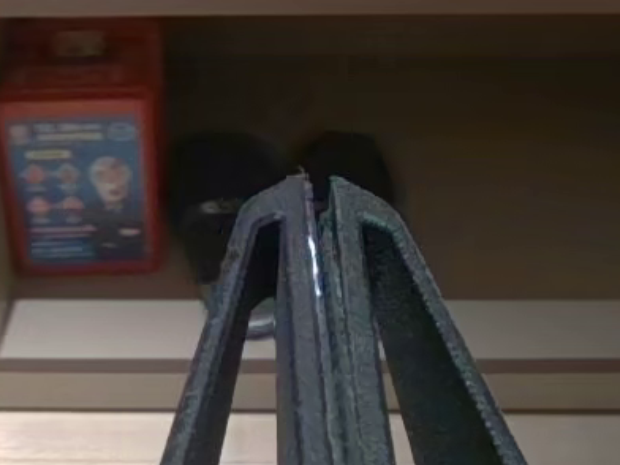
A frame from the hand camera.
At what distance from the camera does the spot at x=294, y=34 appear, in cm? Leave out the unit.
125.1
How far is the spot at x=22, y=250 from me, looking through this camera, in cm? Leave out the unit.
94.1
Determine whether the spot at x=465, y=155 is positioned at a distance of less than 70 cm from the camera.
No.
What depth does the camera see the spot at x=541, y=369 at, in cm? Leave out the unit.
91.8
